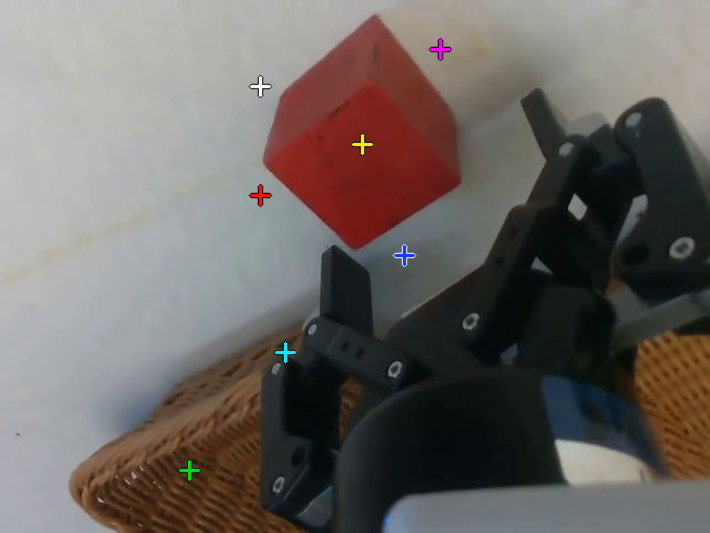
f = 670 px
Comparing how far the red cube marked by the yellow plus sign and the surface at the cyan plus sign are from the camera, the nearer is the red cube marked by the yellow plus sign.
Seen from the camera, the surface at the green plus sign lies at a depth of 41.3 cm.
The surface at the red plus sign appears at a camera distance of 29.7 cm.
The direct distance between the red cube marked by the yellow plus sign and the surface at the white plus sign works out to 7.0 cm.
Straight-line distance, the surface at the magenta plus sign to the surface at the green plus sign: 29.2 cm.
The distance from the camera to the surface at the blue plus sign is 31.4 cm.
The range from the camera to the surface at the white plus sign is 26.2 cm.
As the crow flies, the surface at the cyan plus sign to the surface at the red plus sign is 8.0 cm.
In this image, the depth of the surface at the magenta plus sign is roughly 24.7 cm.
